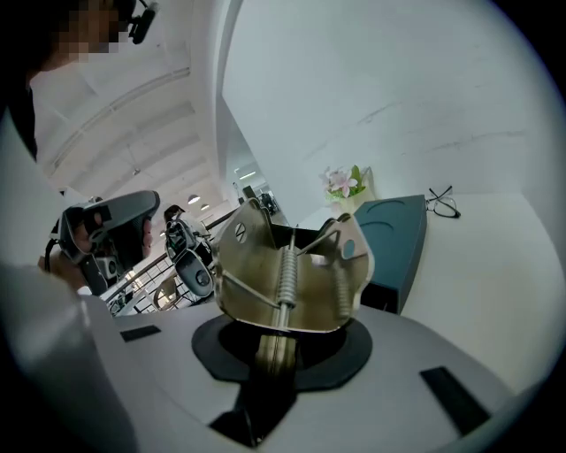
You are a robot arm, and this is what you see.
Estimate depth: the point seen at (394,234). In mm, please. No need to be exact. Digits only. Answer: 171
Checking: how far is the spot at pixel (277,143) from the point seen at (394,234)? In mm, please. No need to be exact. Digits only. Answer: 841
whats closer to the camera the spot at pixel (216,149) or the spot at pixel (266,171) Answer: spot at pixel (266,171)
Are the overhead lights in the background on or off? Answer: They are on.
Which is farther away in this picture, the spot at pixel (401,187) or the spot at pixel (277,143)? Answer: spot at pixel (277,143)
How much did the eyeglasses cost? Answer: Can't tell from the photo.
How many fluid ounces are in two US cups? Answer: Two US cups hold 16 US fluid ounces.
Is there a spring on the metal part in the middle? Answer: Yes, there is.
